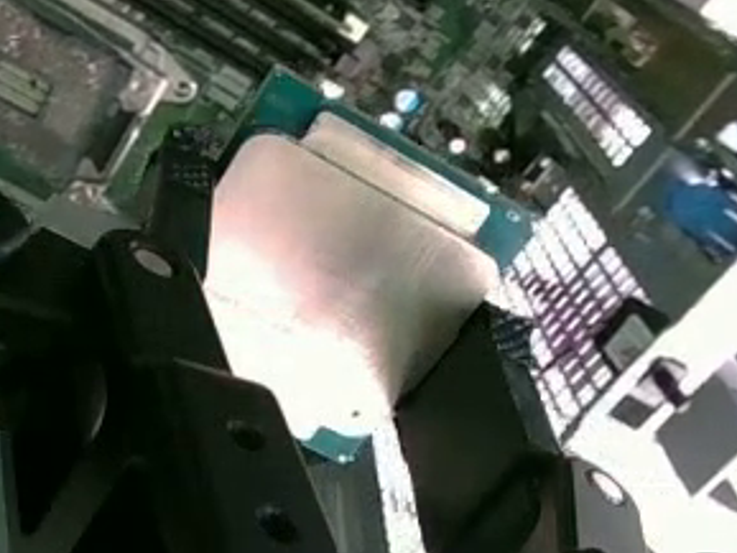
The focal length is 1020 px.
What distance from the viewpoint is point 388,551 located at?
0.305 m

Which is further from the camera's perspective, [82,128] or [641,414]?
[82,128]

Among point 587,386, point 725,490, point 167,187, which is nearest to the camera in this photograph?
point 167,187

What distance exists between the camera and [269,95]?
13.4 centimetres

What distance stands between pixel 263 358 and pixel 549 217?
0.654 ft

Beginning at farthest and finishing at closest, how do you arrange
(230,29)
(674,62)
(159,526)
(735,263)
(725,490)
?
(725,490) > (230,29) > (674,62) > (735,263) > (159,526)

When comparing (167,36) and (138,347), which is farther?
(167,36)

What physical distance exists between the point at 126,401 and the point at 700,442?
373mm

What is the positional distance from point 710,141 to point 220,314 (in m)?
0.150

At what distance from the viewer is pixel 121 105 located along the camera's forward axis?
34.0 centimetres

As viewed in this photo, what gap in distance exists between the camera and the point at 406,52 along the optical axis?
345 mm

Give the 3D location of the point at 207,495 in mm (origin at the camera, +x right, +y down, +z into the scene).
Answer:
(-12, 17, 75)

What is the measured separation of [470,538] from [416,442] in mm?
24

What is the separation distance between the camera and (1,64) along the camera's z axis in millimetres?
329

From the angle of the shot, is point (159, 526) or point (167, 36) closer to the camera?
point (159, 526)

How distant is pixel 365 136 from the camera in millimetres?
138

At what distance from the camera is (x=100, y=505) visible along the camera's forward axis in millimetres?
87

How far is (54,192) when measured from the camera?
351 mm

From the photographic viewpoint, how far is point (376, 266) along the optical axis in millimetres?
149

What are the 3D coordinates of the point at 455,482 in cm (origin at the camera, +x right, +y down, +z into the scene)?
(1.2, 2.8, 13.8)

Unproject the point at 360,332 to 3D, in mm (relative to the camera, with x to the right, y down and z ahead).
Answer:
(-1, 8, 151)

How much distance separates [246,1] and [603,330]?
0.160 meters

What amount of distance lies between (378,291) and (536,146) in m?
0.209
